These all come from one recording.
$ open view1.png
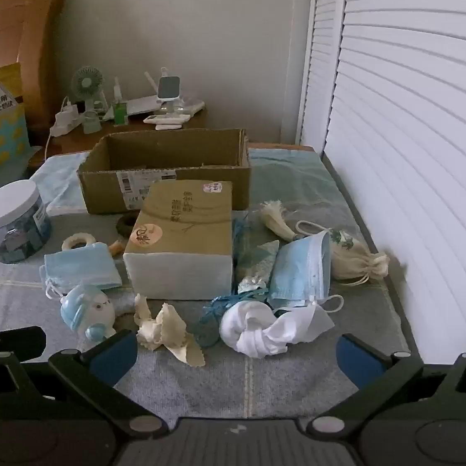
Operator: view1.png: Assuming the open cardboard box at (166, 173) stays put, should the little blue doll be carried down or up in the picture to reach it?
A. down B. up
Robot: B
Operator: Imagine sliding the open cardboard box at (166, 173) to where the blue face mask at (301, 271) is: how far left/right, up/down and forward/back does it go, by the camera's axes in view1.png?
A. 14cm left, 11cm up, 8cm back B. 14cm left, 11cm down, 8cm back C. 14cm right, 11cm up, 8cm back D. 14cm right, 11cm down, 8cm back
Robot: D
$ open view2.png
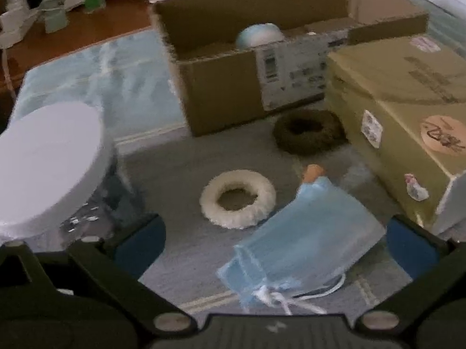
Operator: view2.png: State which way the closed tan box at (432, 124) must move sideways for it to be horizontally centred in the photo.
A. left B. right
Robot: A
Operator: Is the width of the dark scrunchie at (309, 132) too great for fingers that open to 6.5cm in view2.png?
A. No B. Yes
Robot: A
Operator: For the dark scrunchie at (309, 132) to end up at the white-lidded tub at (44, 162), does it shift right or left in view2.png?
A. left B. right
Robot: A
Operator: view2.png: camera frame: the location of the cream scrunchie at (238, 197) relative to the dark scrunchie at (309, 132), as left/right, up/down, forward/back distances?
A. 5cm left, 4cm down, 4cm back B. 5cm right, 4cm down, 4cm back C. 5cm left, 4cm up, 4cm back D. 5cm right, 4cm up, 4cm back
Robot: A
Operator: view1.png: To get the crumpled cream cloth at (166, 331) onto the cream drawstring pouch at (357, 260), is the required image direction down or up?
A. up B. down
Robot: A
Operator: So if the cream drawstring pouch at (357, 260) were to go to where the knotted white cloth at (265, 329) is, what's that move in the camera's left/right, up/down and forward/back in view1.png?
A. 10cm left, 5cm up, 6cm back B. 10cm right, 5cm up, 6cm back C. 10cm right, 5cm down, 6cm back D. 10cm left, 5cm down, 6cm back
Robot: D
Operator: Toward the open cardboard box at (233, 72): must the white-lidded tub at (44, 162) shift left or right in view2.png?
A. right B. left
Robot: A
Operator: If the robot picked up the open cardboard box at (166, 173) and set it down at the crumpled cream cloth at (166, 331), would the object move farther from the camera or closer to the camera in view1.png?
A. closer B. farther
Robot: A
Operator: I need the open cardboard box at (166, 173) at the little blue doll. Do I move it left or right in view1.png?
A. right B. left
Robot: B
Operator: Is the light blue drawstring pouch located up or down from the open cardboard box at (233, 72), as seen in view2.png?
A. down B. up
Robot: A
